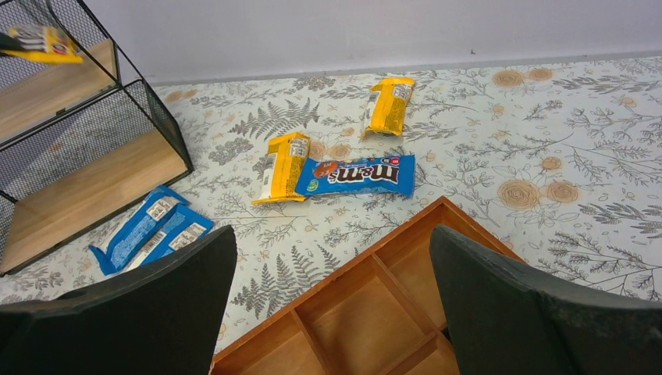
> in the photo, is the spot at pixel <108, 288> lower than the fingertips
Yes.
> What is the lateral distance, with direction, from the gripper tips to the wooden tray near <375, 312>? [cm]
Right by 3.8 centimetres.
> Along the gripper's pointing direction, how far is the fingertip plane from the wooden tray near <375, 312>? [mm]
About 31 millimetres.
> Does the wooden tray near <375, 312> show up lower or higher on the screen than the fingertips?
Lower.
